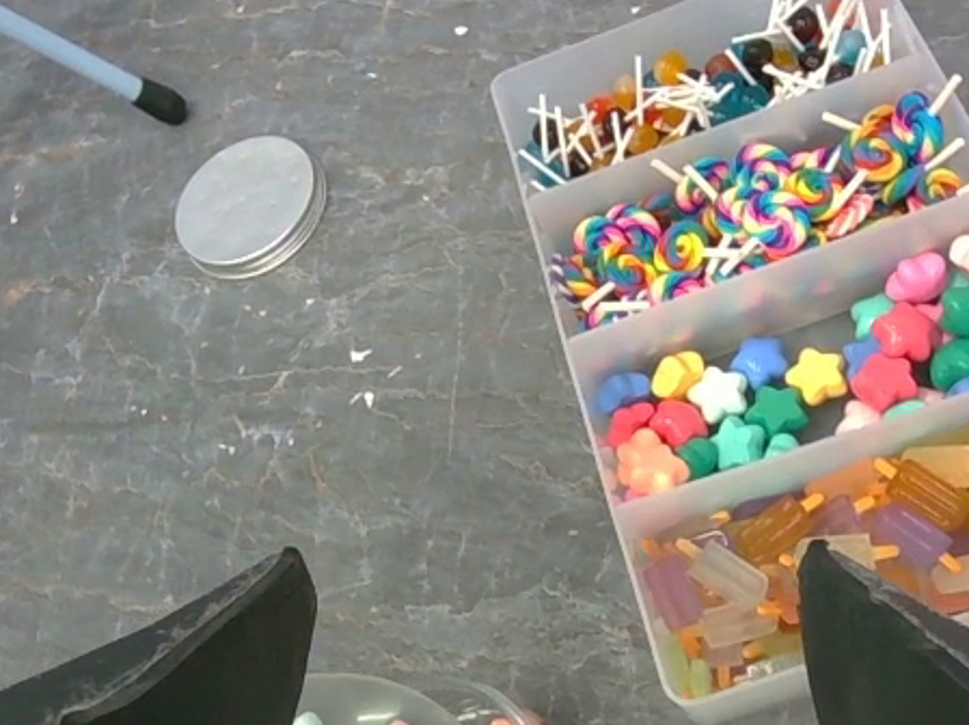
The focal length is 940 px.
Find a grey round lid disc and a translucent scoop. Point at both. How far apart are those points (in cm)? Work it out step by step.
Grey round lid disc: at (253, 193), depth ≈ 49.1 cm
Translucent scoop: at (355, 700), depth ≈ 27.7 cm
Difference in the image plane ≈ 23.7 cm
Depth difference = 49.1 - 27.7 = 21.4 cm
Straight-line distance = √(difference in the image plane² + depth difference²) = √(23.7² + 21.4²) = 31.9 cm
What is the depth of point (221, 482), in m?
0.439
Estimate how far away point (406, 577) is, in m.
0.397
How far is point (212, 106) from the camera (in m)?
0.542
